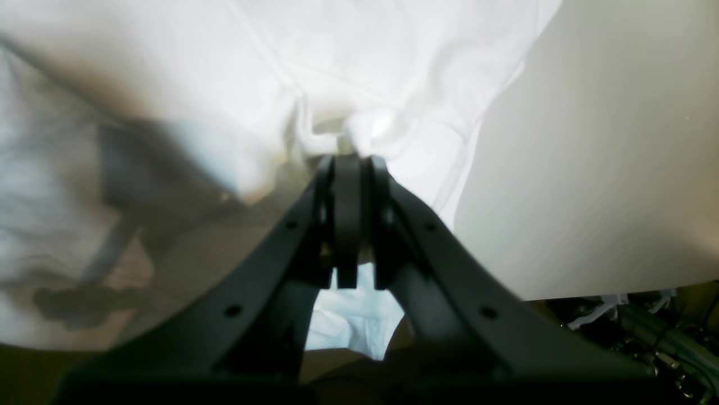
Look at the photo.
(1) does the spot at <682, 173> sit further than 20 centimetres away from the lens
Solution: yes
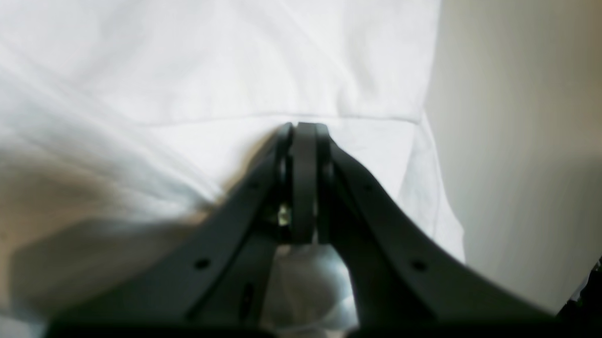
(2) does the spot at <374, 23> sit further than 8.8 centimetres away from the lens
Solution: yes
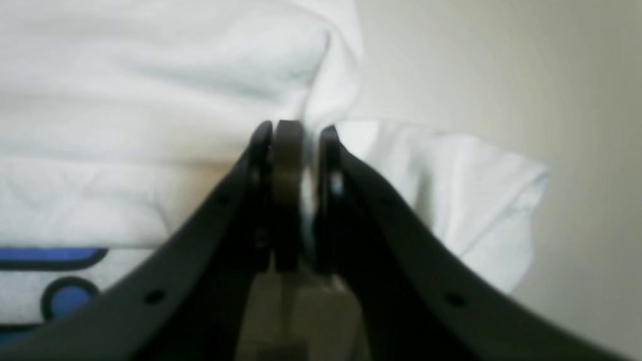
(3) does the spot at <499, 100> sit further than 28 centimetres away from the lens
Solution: no
